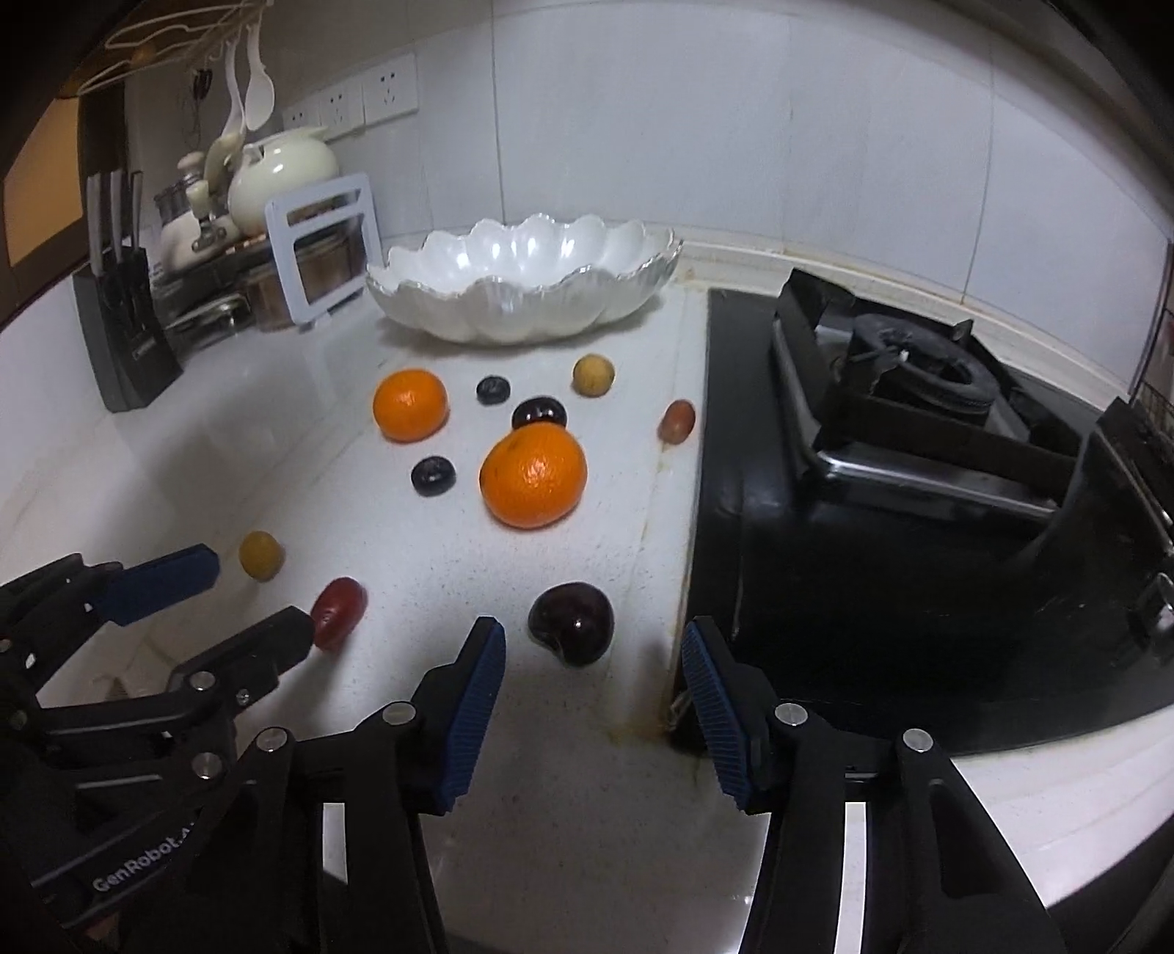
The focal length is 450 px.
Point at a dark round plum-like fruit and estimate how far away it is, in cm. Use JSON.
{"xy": [572, 621], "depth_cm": 14.5}
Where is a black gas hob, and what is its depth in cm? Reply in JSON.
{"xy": [931, 541], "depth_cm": 18.1}
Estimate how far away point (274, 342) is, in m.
0.425
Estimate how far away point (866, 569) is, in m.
0.172
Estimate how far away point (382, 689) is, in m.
0.145
